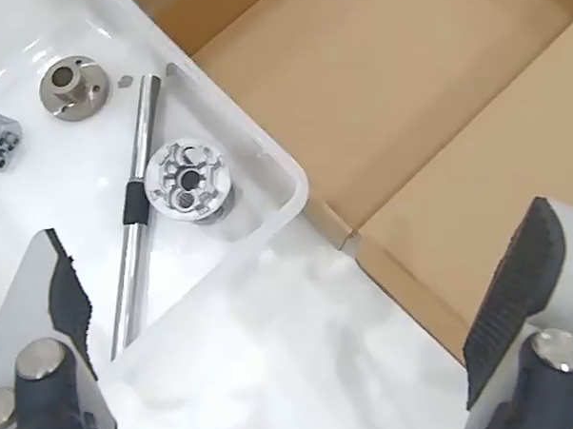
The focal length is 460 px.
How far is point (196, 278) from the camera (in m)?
0.34
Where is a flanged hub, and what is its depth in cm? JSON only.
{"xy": [70, 87], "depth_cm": 35.4}
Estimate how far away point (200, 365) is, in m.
0.33
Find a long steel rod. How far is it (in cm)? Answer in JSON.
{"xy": [134, 215], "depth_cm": 34.2}
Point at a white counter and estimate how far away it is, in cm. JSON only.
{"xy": [302, 348], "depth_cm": 33.5}
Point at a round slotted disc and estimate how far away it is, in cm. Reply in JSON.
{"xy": [187, 181], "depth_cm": 34.3}
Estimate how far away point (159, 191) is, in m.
0.34
